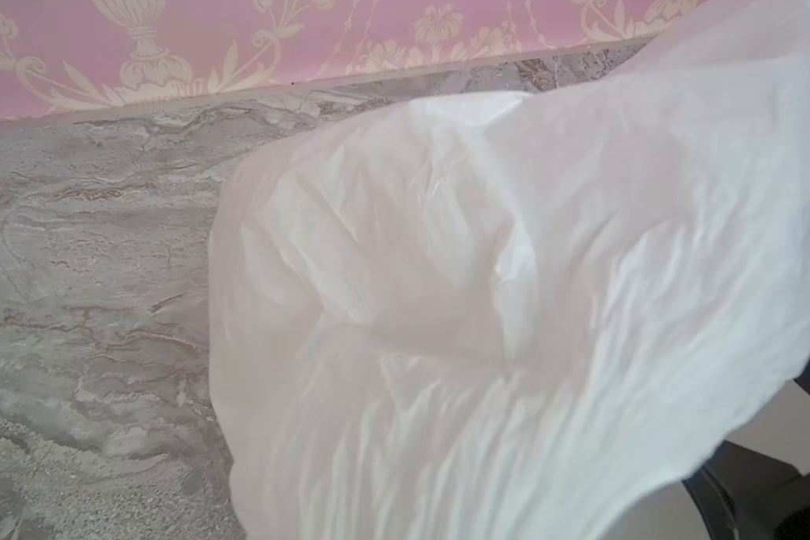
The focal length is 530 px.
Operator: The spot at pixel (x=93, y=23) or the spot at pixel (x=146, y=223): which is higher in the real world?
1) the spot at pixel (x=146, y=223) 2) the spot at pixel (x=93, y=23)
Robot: 2)
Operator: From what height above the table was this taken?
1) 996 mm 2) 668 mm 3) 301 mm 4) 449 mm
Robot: 3)
